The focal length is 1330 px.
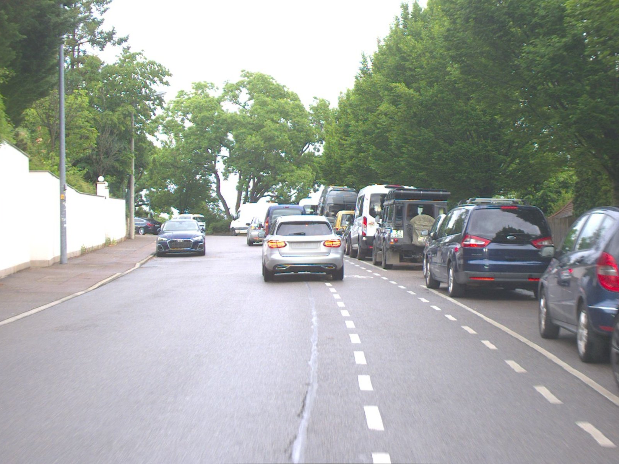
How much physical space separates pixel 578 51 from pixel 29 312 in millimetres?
10015

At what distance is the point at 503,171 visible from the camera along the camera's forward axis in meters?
36.9

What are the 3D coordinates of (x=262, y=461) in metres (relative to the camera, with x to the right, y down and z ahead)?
(-0.29, 1.39, 8.09)

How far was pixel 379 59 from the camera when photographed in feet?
153

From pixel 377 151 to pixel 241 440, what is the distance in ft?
126

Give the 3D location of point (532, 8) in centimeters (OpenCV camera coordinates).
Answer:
(381, -380, 2258)

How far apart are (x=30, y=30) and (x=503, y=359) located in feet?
79.1

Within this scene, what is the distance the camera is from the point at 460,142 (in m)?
37.8

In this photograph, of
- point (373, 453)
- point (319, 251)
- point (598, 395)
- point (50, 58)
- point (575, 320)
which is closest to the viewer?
point (373, 453)

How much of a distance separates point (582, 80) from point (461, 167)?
37.4ft

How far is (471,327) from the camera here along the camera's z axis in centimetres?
1733

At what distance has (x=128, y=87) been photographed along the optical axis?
252 feet

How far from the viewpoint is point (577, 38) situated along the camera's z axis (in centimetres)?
2265

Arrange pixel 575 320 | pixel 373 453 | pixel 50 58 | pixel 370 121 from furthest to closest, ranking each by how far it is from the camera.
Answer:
pixel 370 121 > pixel 50 58 > pixel 575 320 > pixel 373 453

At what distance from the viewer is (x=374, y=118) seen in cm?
4613

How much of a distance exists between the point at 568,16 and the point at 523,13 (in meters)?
0.89

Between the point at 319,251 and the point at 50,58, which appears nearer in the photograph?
the point at 319,251

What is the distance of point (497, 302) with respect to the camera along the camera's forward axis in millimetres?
22276

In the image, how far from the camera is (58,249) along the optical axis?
133 feet

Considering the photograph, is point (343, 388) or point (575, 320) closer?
point (343, 388)

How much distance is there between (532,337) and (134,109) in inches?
2402

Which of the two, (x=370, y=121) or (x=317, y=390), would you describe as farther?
(x=370, y=121)

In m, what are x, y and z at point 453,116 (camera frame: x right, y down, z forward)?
(4.00, -3.18, 36.79)
